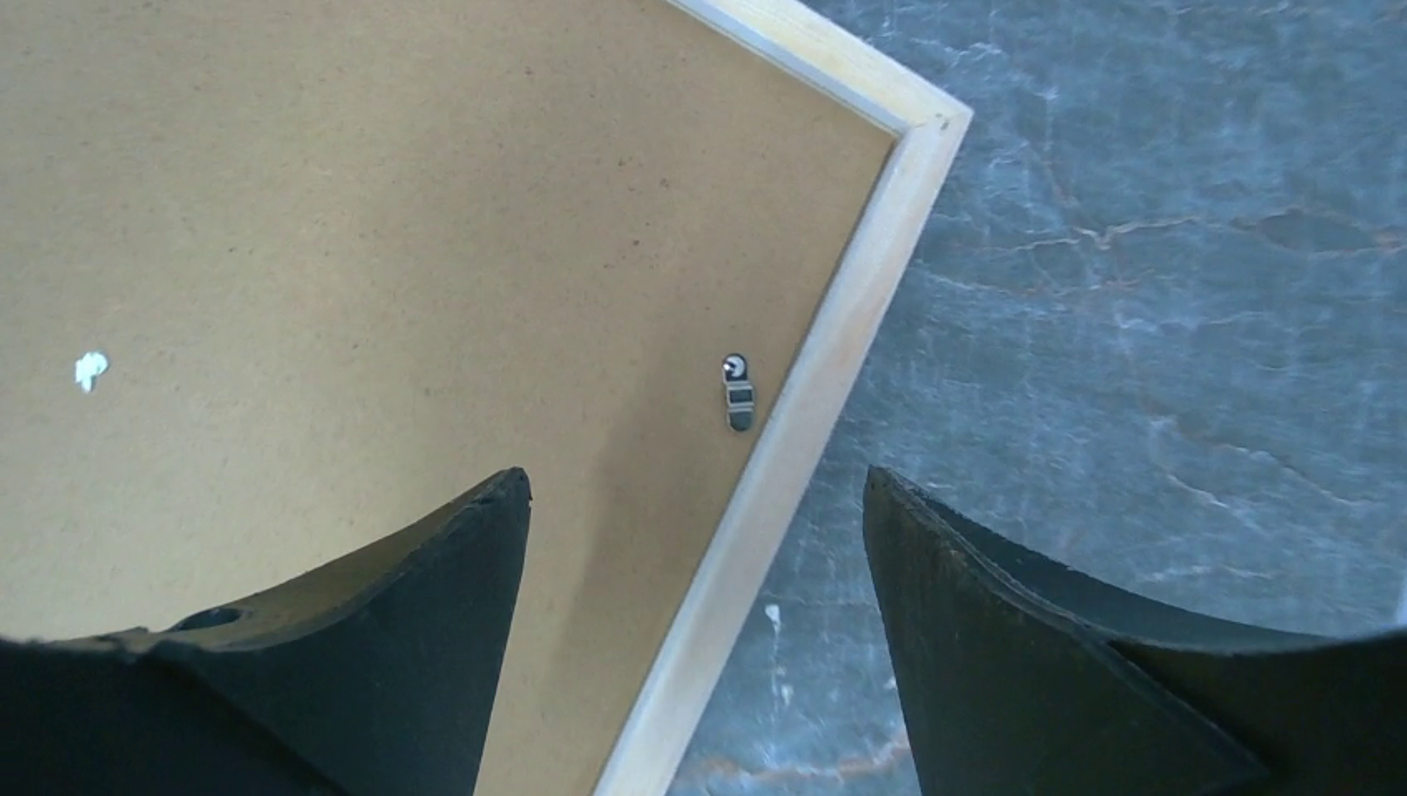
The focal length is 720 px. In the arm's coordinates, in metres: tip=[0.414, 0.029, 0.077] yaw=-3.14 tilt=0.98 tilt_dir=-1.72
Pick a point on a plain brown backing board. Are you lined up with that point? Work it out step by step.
Plain brown backing board: pixel (417, 228)
Spot straight below the gripper: (649, 474)
Error right in the picture ≈ -0.067 m
Error up in the picture ≈ 0.070 m
Picture right, in the arm's axes = (cos(yaw), sin(yaw)) = (cos(-3.14), sin(-3.14)) = (-1.000, -0.002)
Picture up, in the arm's axes = (-sin(yaw), cos(yaw)) = (0.002, -1.000)
Move = error right × picture right + error up × picture up = -0.067 × (-1.000, -0.002) + 0.070 × (0.002, -1.000) = (0.067, -0.070) m
Target = tip + move = (0.414, 0.029) + (0.067, -0.070) = (0.481, -0.041) m
Distance to move = √(0.067² + (-0.070)²) = 0.097 m
Lined up (within 0.02 m)? 0.097 ≥ 0.02, so no
